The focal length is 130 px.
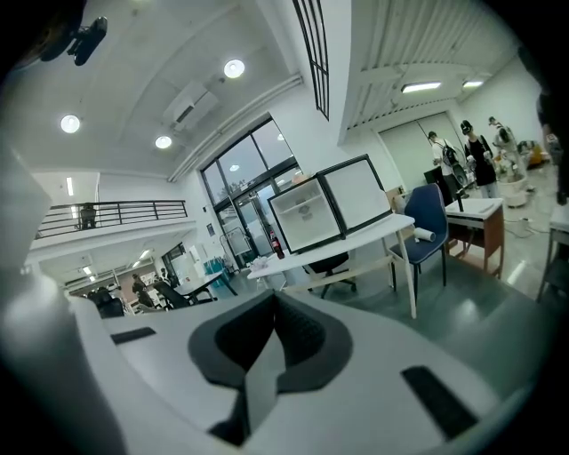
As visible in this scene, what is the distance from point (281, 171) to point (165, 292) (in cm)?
404.8

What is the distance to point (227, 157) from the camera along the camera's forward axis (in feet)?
15.165

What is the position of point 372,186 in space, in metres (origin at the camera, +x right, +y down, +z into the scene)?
(0.655, -0.279, 0.789)

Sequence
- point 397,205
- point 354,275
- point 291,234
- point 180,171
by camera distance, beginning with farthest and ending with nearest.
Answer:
point 180,171 → point 397,205 → point 291,234 → point 354,275

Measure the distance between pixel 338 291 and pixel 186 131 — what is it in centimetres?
606.7

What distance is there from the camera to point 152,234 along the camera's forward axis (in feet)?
11.181

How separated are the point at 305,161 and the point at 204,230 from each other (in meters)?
4.322

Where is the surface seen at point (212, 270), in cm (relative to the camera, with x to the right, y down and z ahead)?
(-205.6, 138.3, 389.4)

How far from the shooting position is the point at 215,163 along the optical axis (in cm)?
481.3

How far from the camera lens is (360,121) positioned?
2733 millimetres

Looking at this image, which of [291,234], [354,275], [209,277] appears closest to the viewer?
[354,275]

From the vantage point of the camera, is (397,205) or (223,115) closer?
(397,205)

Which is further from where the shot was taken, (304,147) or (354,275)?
(304,147)

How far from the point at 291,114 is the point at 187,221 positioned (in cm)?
526.1

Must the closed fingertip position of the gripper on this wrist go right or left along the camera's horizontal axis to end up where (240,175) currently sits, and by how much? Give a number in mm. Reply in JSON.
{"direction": "left", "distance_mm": 1298}

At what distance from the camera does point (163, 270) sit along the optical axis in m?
5.003

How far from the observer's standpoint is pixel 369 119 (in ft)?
8.910

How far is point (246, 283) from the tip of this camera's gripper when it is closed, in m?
3.589

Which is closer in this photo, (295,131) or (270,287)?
(270,287)

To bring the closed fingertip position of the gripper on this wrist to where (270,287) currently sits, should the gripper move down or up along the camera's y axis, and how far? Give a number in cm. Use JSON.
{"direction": "down", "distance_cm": 46.1}

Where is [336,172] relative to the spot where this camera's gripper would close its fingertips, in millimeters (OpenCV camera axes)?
(407, -419, 727)

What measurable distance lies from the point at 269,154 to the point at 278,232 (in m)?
2.591

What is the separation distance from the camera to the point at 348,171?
0.820 metres

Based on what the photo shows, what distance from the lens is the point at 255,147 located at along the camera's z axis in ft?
13.804

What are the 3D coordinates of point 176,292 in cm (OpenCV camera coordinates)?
(-117.5, 77.1, 126.0)

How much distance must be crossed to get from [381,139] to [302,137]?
2288 millimetres

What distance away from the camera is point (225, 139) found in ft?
13.398
